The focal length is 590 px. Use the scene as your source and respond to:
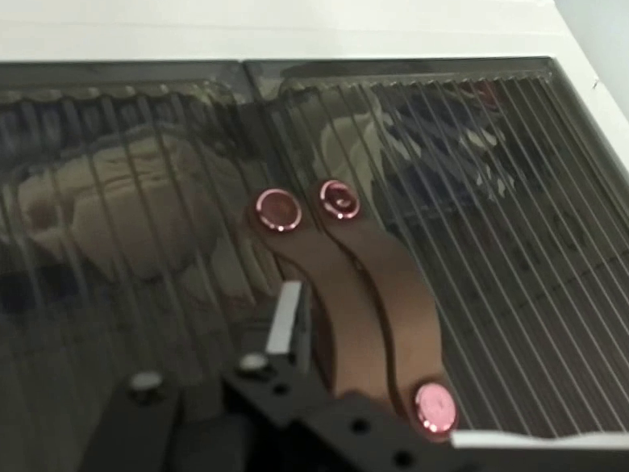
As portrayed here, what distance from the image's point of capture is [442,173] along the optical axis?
0.837 ft

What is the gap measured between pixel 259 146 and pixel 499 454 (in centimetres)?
15.1

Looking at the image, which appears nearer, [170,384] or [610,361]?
[170,384]

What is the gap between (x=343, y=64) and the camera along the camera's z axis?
254mm

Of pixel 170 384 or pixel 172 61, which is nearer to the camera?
pixel 170 384

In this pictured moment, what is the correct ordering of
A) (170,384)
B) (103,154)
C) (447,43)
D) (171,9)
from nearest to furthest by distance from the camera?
(170,384), (103,154), (171,9), (447,43)

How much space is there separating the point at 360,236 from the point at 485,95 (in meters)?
0.136

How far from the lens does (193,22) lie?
227 millimetres

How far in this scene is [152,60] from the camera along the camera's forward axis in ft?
0.700

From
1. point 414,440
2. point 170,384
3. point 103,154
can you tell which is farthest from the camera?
point 103,154

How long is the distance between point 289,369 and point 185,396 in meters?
0.020

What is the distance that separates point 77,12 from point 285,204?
9.7cm

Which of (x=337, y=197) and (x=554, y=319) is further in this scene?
(x=554, y=319)

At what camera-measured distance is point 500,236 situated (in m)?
0.253

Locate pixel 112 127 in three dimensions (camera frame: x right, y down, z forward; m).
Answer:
(-0.066, -0.036, 0.199)

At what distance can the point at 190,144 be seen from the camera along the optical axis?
20.8 cm

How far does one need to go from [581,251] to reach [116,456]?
23.4 centimetres

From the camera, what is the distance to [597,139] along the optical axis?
0.300 meters

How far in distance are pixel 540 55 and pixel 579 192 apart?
0.273ft

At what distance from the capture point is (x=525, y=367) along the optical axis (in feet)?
0.739

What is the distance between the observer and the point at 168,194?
19.8 centimetres

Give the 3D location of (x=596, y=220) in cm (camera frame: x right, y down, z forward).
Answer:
(13.7, -0.7, 27.8)

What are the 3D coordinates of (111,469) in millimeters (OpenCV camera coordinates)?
(-30, 35, 90)
